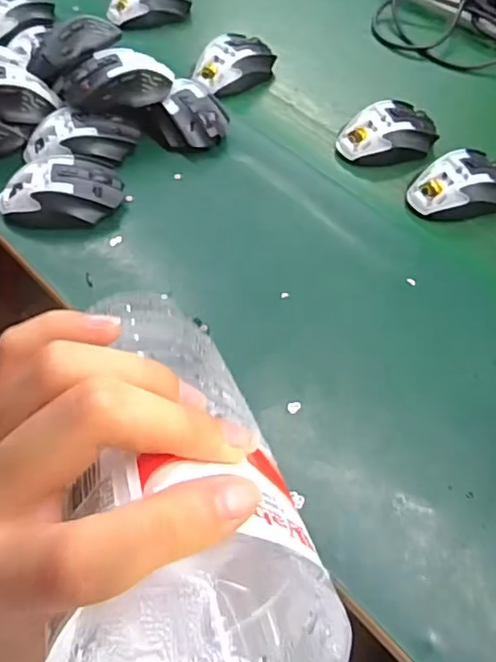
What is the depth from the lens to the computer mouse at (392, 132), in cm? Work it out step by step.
Opposite edges: (334, 147), (436, 127)
Actual span parallel to the image plane ≈ 11.7 cm
Span in the image = √((436 − 334)² + (147 − 127)²) = 104 px
Focal length ≈ 590 px
Distance from the camera = focal length × actual span ÷ span in the image = 590 × 11.7 ÷ 104 = 66.4 cm
